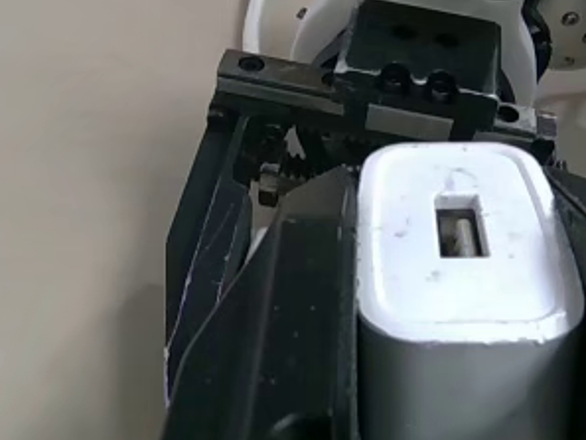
Q1. Please compare the white charger at (464,310) and the spot at pixel (387,8) and say which is nearer to the camera.
A1. the white charger at (464,310)

Q2. How far from the white charger at (464,310) is the spot at pixel (484,348), in millimetres?
A2. 4 mm

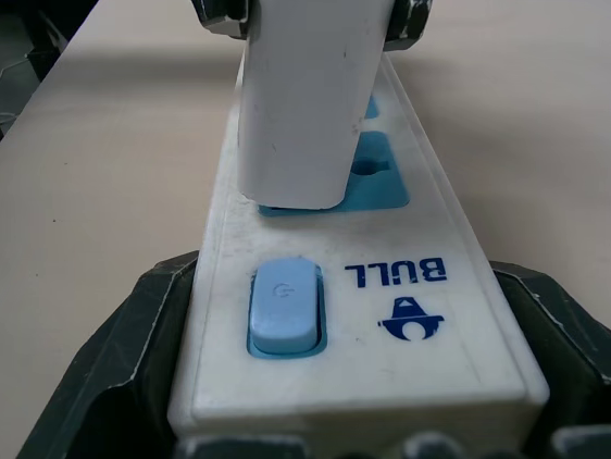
Q3. How far from the spot at pixel (363,183) is the power strip at (437,324), in millimetres?
A3. 39 mm

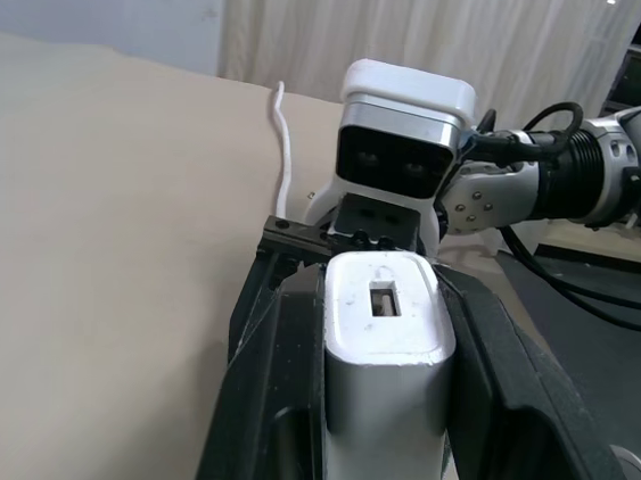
Q4. How far from the spot at pixel (634,123) is the white charger at (386,346), in millimetres?
A4. 284 mm

